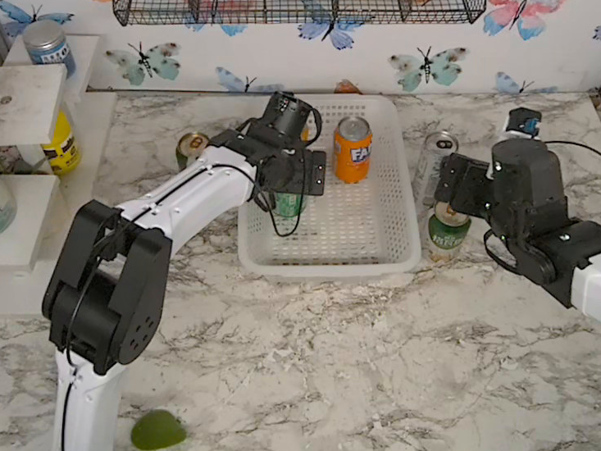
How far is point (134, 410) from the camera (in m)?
0.852
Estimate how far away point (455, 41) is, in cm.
116.4
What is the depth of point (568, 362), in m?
0.894
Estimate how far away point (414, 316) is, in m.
0.939
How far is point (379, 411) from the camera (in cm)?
85.2
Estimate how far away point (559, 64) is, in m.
1.200
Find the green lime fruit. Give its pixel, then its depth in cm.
(163, 425), 82.1 cm
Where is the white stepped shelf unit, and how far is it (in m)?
(76, 93), 1.021 m
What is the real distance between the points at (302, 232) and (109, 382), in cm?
50.6
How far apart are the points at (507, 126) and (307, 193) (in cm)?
28.9
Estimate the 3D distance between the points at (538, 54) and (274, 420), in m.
0.813
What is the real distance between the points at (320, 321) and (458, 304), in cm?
21.6
